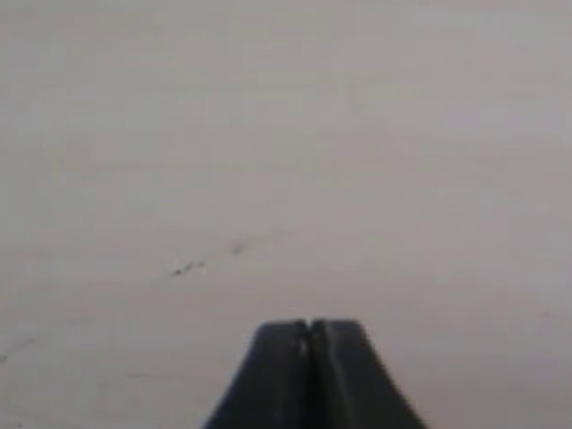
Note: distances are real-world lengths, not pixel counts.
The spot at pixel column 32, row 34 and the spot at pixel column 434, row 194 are 10 inches apart.
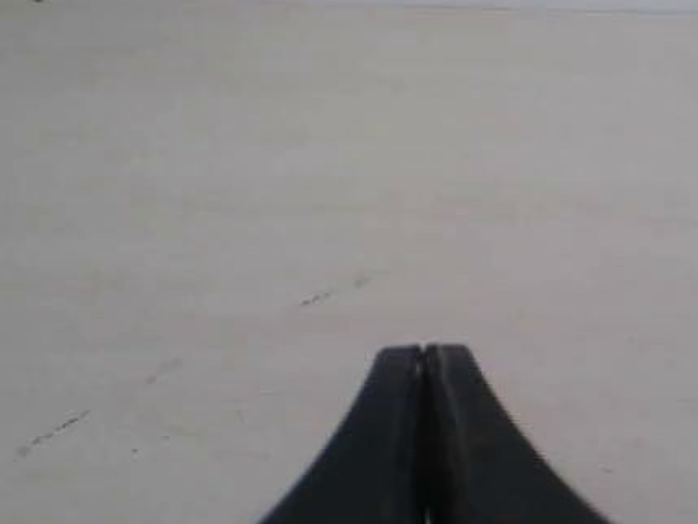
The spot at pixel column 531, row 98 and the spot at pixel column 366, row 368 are 10 inches apart.
